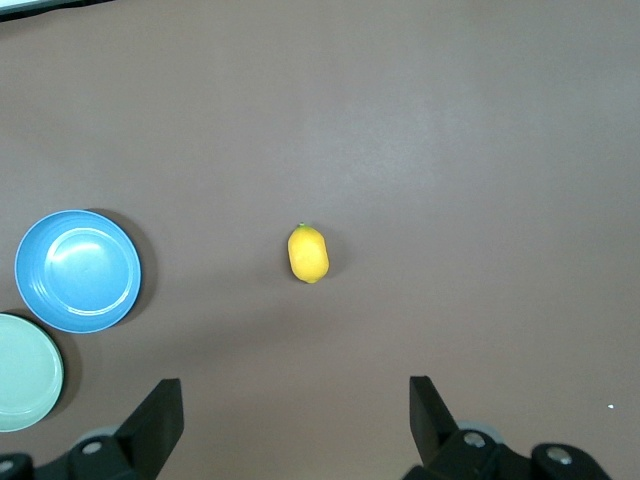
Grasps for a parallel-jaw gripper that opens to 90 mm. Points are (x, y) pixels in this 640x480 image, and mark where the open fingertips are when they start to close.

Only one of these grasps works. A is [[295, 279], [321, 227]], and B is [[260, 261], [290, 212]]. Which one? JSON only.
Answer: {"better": "A", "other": "misses"}

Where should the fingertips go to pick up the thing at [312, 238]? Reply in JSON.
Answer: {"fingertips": [[283, 258], [332, 247]]}

